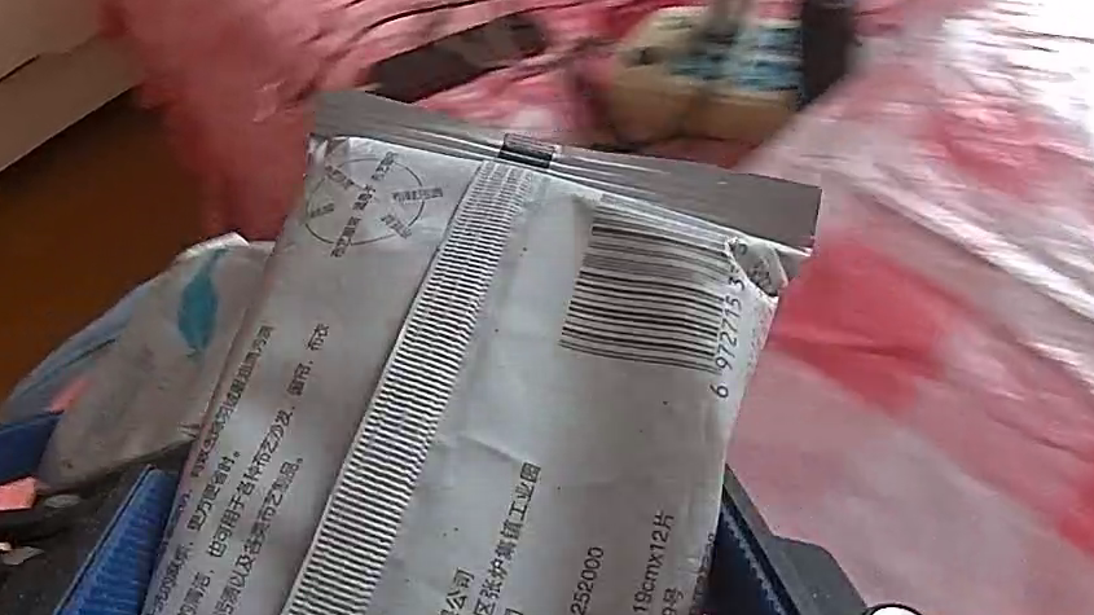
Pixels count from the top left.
(1) what is distance of the barcode @ (654, 291) to the camera
a: 0.12 m b: 0.06 m c: 0.03 m
Solution: a
(2) Is the barcode @ (654, 291) more than 0.01 m in width?
a: Yes b: No
Solution: a
